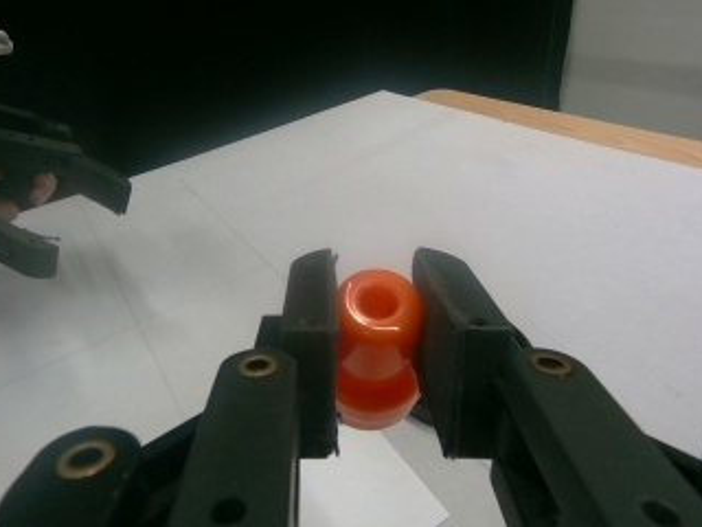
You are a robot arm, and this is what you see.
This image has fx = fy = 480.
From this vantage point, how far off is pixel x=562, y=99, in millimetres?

1684 millimetres

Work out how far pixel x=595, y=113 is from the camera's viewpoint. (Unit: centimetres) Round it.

162 centimetres

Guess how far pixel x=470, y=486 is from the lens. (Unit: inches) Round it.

7 inches

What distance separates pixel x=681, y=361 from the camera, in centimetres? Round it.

22 centimetres

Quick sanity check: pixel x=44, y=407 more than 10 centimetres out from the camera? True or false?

True

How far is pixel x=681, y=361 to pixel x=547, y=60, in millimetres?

1410 millimetres

